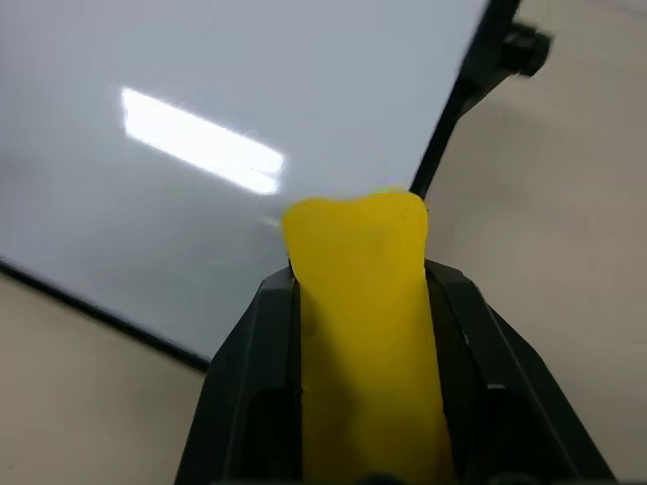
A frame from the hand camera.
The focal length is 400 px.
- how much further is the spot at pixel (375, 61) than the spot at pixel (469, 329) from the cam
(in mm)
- 35 mm farther.
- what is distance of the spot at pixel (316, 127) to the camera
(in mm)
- Maybe 107 mm.
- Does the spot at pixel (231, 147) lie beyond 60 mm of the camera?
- Yes.
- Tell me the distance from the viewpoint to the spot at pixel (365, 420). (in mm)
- 75 mm or so.
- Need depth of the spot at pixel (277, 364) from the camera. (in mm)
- Somewhere near 63 mm.
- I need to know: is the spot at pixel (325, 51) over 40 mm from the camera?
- Yes.
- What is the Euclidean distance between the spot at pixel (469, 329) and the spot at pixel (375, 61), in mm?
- About 73 mm.
